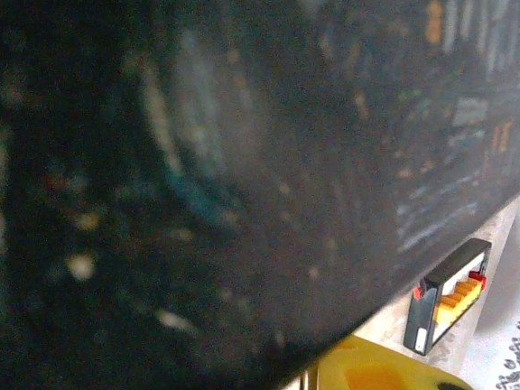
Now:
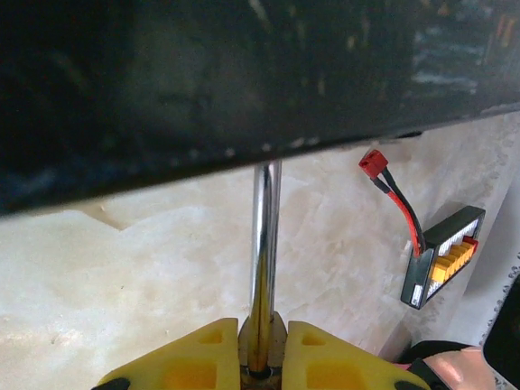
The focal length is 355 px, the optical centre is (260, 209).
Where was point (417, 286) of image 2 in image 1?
[421, 330]
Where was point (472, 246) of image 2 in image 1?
[480, 282]
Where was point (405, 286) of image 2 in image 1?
[408, 330]
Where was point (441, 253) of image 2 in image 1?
[445, 292]
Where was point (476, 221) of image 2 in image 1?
[482, 255]
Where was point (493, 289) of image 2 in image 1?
[506, 326]
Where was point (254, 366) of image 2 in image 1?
moved
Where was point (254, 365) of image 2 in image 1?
moved
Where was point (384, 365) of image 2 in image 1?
on the gripper
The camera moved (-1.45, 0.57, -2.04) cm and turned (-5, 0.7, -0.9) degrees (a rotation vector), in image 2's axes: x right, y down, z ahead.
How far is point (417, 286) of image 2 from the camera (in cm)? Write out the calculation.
Same point in image 1: (421, 330)
Lens distortion: small
Corrected for the turn = (421, 330) rotated by (5, -0.7, 0.9) degrees = (410, 298)
Parallax in y = 298 − 286 = 12 px
Pixels from centre = 298 − 209 = 89 px
Depth = (focal length × move down − pixels from centre × move ahead) ÷ parallax = (355 × 0.57 − 89 × (-2.04)) ÷ 12 = (202.35 − (-181.56)) ÷ 12 = 383.91 ÷ 12 = 32.0 cm
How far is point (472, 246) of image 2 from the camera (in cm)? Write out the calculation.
Same point in image 1: (480, 282)
Lens distortion: small
Corrected for the turn = (480, 282) rotated by (5, -0.7, 0.9) degrees = (470, 253)
Parallax in y = 253 − 246 = 7 px, too small to triangulate
Estimated depth ≈ 36.6 cm
